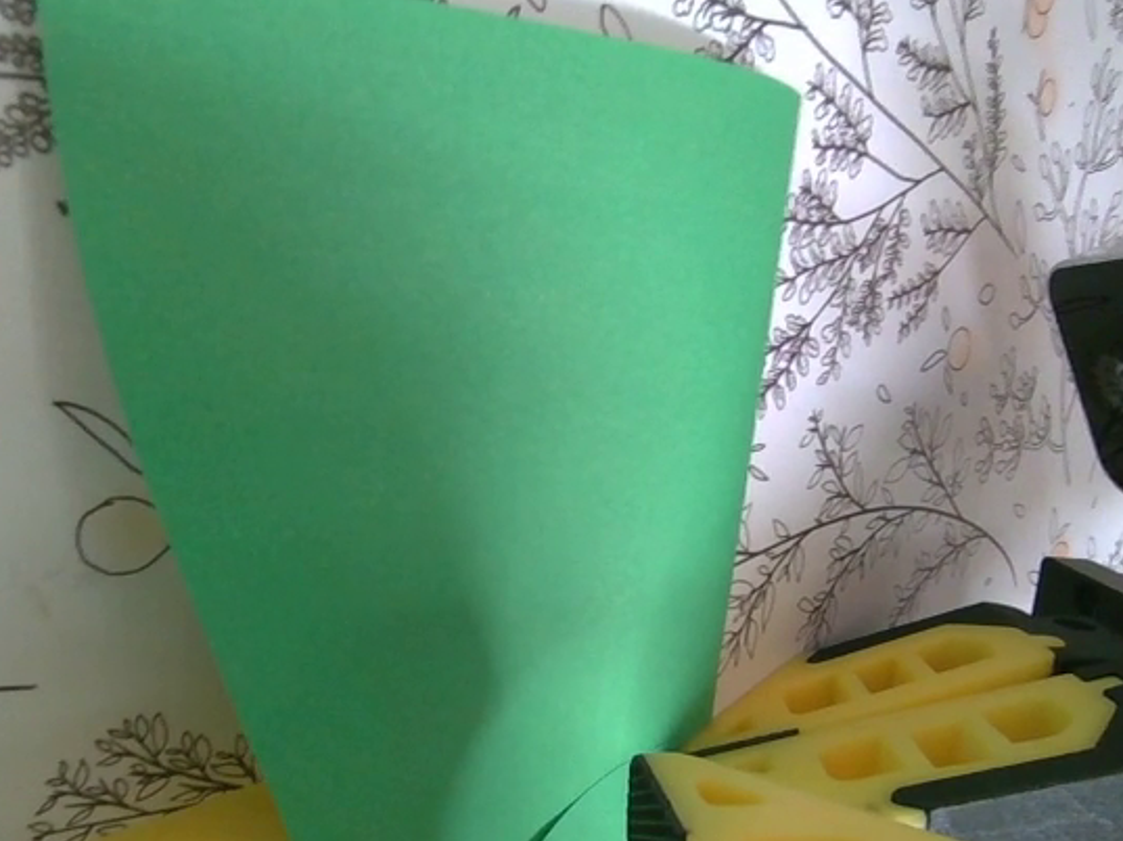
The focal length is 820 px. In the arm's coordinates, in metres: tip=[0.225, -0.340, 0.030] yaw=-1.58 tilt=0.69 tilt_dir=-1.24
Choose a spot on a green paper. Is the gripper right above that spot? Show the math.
Green paper: at (429, 264)
Going straight down, the gripper lands at: (482, 768)
Offset right in the image ≈ -0.004 m
Offset up in the image ≈ 0.058 m
Image right, in the arm's axes = (cos(yaw), sin(yaw)) = (cos(-1.58), sin(-1.58)) = (-0.009, -1.000)
Image up, in the arm's axes = (-sin(yaw), cos(yaw)) = (1.000, -0.009)
Move = offset right * image right + offset up * image up = -0.004 * (-0.009, -1.000) + 0.058 * (1.000, -0.009) = (0.058, 0.003) m
Goal = tip + move = (0.225, -0.340) + (0.058, 0.003) = (0.283, -0.337) m
Distance to move = sqrt(0.058^2 + 0.003^2) = 0.058 m
Lined up (within 0.02 m)? 0.058 >= 0.02, so no
